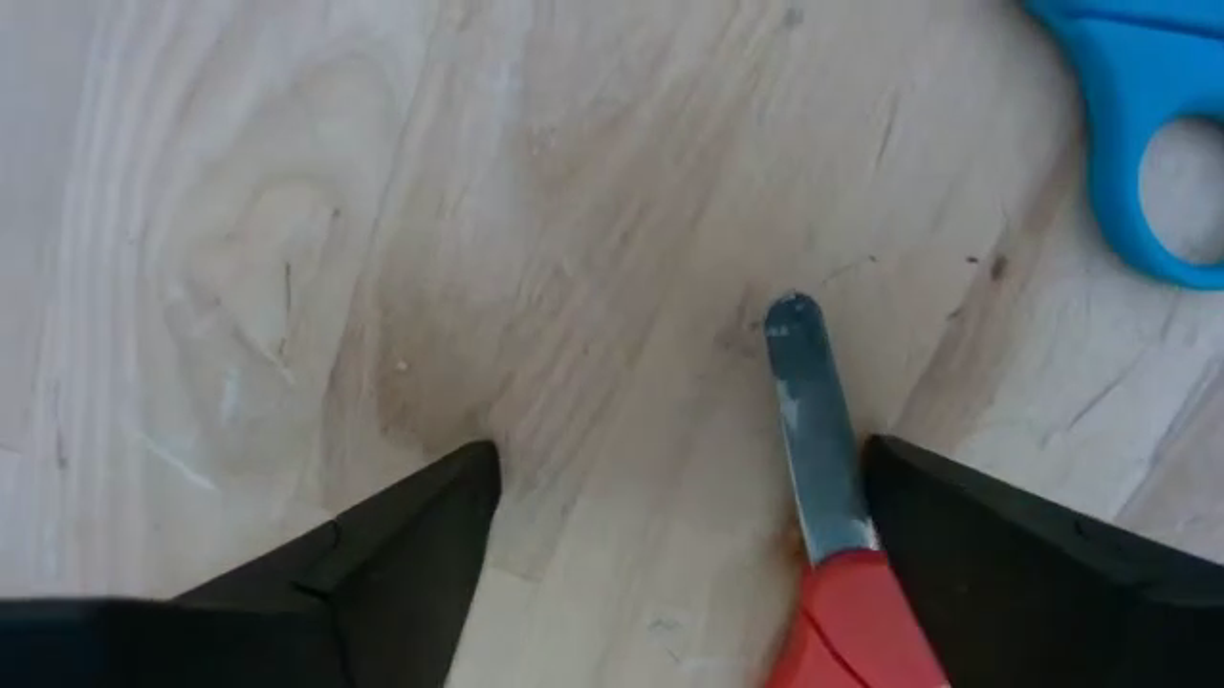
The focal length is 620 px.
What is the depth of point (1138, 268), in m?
0.09
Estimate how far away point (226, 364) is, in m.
0.10
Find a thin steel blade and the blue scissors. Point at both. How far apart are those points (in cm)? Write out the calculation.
Thin steel blade: pixel (817, 430), depth ≈ 9.4 cm
Blue scissors: pixel (1140, 44), depth ≈ 7.9 cm
Difference across the image ≈ 6.4 cm
Depth difference = 9.4 − 7.9 = 1.5 cm
Total distance = √(difference across the image² + depth difference²) = √(6.4² + 1.5²) = 6.6 cm
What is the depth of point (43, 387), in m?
0.10
